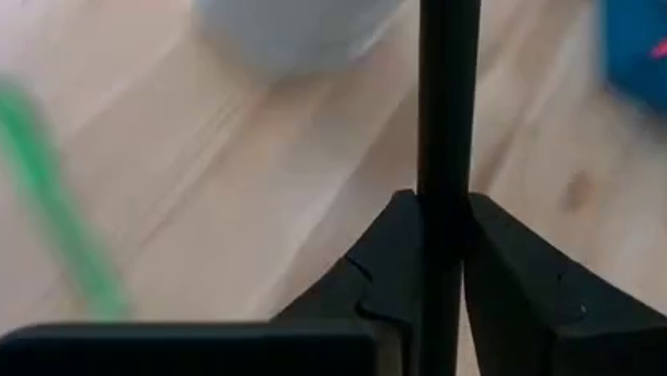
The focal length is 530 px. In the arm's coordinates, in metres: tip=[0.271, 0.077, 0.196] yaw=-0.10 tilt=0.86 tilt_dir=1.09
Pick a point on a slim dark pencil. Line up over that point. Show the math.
Slim dark pencil: at (451, 25)
Spot straight below the gripper: (267, 316)
Error right in the image ≈ -0.015 m (measured parallel to the ground, though from here the point appears right of the landing spot)
Error up in the image ≈ 0.024 m
Image right, in the arm's axes = (cos(yaw), sin(yaw)) = (cos(-0.10), sin(-0.10)) = (0.995, -0.100)
Image up, in the arm's axes = (-sin(yaw), cos(yaw)) = (0.100, 0.995)
Move = error right * image right + error up * image up = -0.015 * (0.995, -0.100) + 0.024 * (0.100, 0.995) = (-0.013, 0.025) m
Target = tip + move = (0.271, 0.077) + (-0.013, 0.025) = (0.258, 0.102) m
Length of the move = sqrt((-0.013)^2 + 0.025^2) = 0.028 m
Lined up before moving (within 0.02 m)? 0.028 >= 0.02, so no
